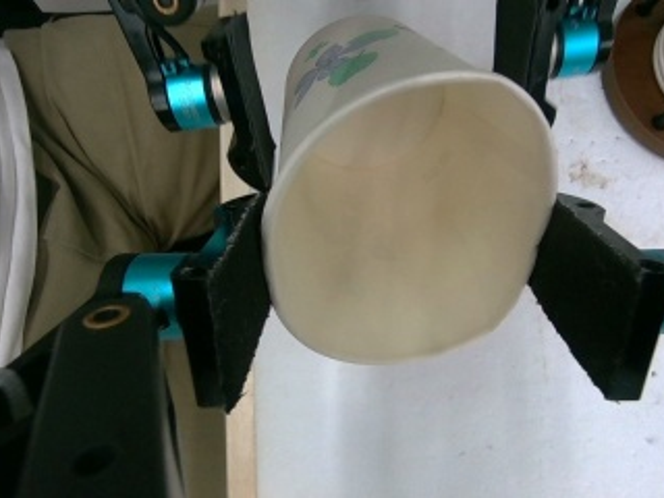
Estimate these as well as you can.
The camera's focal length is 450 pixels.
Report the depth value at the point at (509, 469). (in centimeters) The depth is 21.0 cm.
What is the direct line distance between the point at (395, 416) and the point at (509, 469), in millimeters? Estimated: 61 mm.
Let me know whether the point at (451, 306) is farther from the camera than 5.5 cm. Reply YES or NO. YES
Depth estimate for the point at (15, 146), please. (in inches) I'd estimate 11.6 in.
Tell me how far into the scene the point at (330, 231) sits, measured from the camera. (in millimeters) About 140 mm from the camera.
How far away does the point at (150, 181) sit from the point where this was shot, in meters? The depth is 0.349 m.
